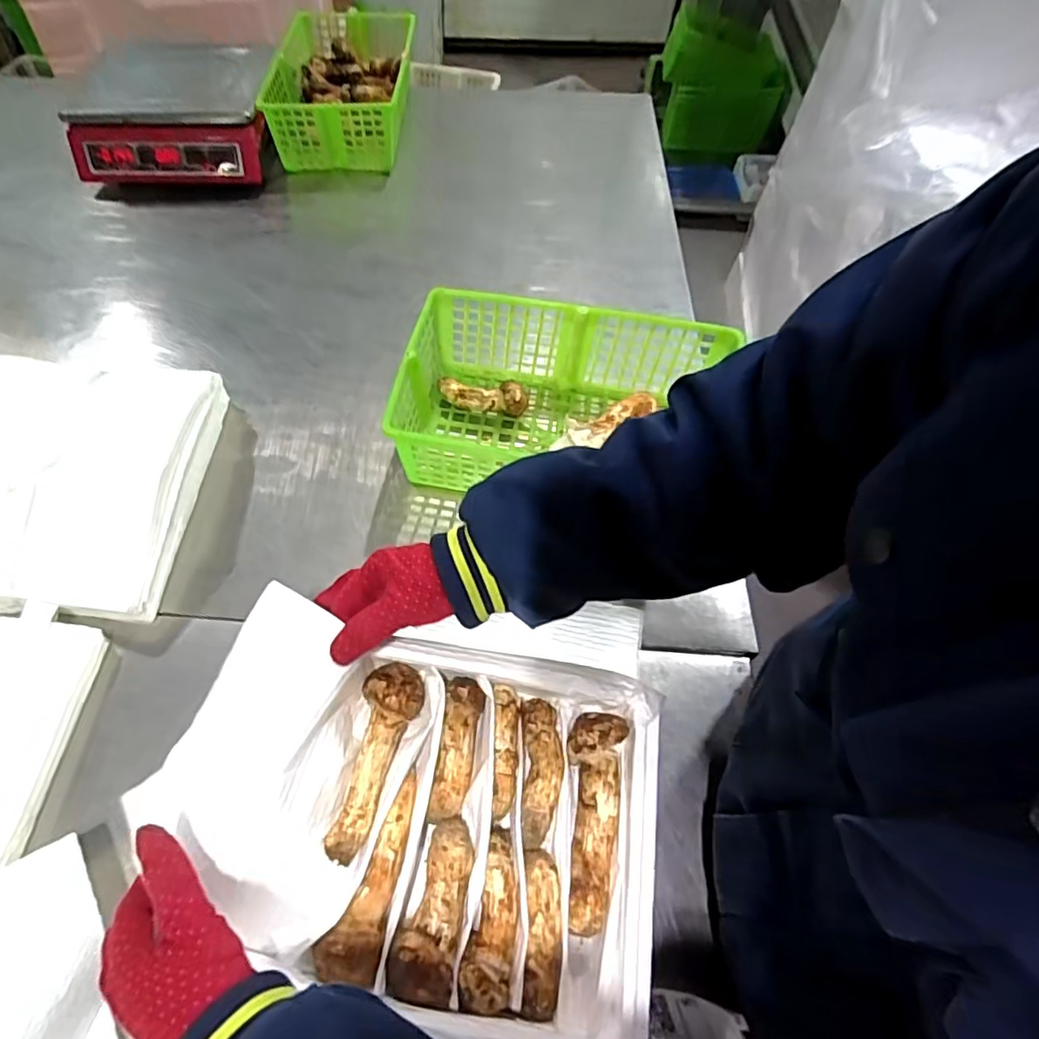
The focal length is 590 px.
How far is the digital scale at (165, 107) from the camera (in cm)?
96.0
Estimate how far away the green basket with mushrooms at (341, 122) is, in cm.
102.4
